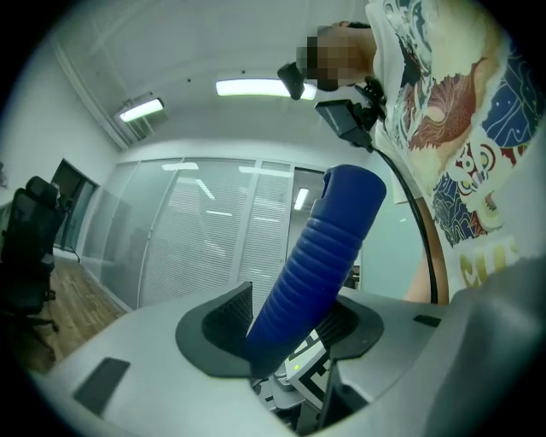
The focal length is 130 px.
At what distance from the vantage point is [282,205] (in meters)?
1.51

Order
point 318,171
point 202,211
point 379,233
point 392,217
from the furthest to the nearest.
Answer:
point 318,171 → point 202,211 → point 379,233 → point 392,217

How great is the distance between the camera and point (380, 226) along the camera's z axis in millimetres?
1157

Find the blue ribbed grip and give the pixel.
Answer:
[321, 255]

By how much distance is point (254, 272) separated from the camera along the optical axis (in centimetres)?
122.4

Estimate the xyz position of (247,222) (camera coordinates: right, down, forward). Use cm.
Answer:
(-32.7, 4.6, 141.8)

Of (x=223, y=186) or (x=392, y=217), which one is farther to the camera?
(x=223, y=186)

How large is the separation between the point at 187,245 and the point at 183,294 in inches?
21.41

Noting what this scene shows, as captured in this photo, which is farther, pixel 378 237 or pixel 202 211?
pixel 202 211

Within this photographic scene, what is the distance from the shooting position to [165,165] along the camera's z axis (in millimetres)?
1728

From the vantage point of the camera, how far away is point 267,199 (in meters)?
1.53

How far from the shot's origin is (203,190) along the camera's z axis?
1557 mm

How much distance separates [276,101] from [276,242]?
10.324ft

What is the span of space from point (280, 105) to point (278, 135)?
1.14m

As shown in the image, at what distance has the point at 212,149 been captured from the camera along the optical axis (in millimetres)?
1819

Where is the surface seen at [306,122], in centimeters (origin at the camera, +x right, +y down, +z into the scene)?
(59.7, -193.2, 220.3)

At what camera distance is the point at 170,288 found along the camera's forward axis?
1.09 meters

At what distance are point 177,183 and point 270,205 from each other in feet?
4.76
